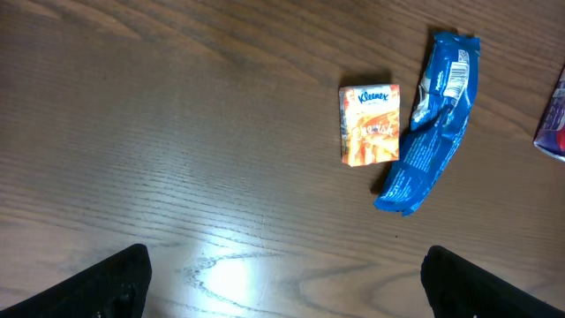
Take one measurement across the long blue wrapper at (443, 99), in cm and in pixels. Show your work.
Real size ≈ 18.8 cm
Edge pixels: (402, 214), (466, 37)
Size in pixels = √((466 - 402)² + (214 - 37)²) = 188 px
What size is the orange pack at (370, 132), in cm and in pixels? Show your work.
Real size ≈ 7.2 cm
Edge pixels: (369, 86), (372, 163)
Size in pixels = √((372 - 369)² + (163 - 86)²) = 77 px
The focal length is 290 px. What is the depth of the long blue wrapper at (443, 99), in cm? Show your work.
Depth = focal length × real size / size in pixels = 290 × 18.8 / 188 = 29.0 cm
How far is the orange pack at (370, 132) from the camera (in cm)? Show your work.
Depth = focal length × real size / size in pixels = 290 × 7.2 / 77 = 27.1 cm
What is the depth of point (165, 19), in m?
0.24
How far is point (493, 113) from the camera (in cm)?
32.5
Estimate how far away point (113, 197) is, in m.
0.27
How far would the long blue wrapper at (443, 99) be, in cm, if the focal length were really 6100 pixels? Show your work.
Depth = focal length × real size / size in pixels = 6100 × 18.8 / 188 = 610.0 cm
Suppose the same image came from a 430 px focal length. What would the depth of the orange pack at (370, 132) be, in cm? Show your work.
Depth = focal length × real size / size in pixels = 430 × 7.2 / 77 = 40.2 cm
